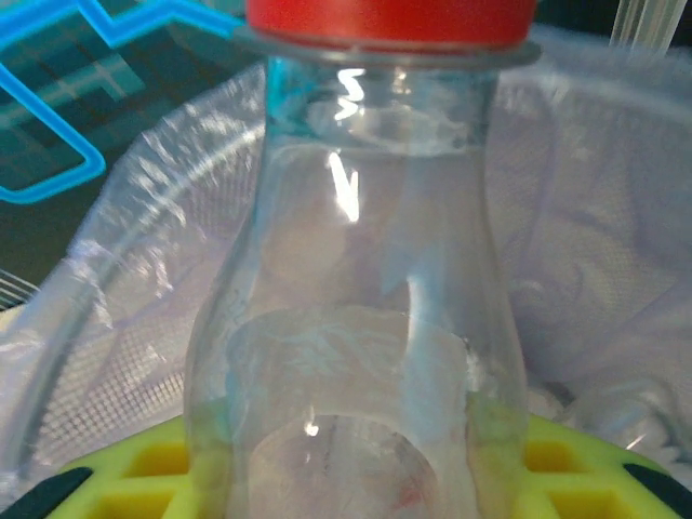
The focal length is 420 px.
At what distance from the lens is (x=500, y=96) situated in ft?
0.522

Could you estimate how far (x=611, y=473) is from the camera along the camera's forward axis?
2.37 inches

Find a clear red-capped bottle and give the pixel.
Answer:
(357, 271)

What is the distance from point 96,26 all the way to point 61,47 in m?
0.037

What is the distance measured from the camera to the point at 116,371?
6.82 inches

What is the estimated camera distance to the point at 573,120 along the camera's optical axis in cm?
15.0

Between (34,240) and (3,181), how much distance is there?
0.325 feet

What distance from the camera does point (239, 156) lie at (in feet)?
0.600

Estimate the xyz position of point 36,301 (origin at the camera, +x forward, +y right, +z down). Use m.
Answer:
(0.155, -0.115, 0.014)

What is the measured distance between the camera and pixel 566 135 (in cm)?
15.6

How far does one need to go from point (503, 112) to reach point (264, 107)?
96 millimetres

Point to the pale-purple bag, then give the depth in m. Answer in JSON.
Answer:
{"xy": [606, 238], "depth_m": 0.180}

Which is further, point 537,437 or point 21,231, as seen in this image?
point 21,231

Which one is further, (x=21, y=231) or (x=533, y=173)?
(x=21, y=231)

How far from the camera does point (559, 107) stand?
149mm

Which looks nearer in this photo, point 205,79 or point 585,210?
point 585,210

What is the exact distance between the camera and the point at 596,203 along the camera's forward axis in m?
0.170

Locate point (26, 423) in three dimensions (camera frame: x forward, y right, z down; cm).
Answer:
(14.3, -11.0, 5.5)

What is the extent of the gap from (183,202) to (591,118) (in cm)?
15.9
